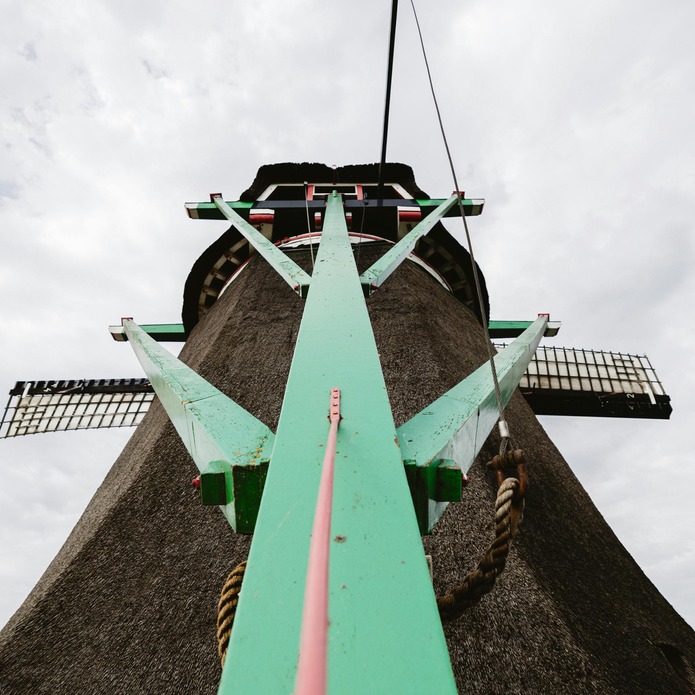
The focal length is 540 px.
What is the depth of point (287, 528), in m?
1.80
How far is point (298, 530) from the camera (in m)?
1.79
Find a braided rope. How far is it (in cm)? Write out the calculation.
Location: (500, 542)
Edge pixels: (451, 620), (523, 455)
Apparent size = √((523 - 451)² + (620 - 455)²) = 180 px
Actual size ≈ 68.4 cm
Distance = focal length × actual size / apparent size = 540 × 68.4 / 180 = 205.2 cm
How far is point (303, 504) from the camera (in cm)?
184.2
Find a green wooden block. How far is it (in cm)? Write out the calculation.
Location: (247, 495)
Edge pixels: (242, 532), (250, 466)
Apparent size = √((250 - 242)² + (532 - 466)²) = 66 px
Actual size ≈ 25.1 cm
Distance = focal length × actual size / apparent size = 540 × 25.1 / 66 = 205.4 cm
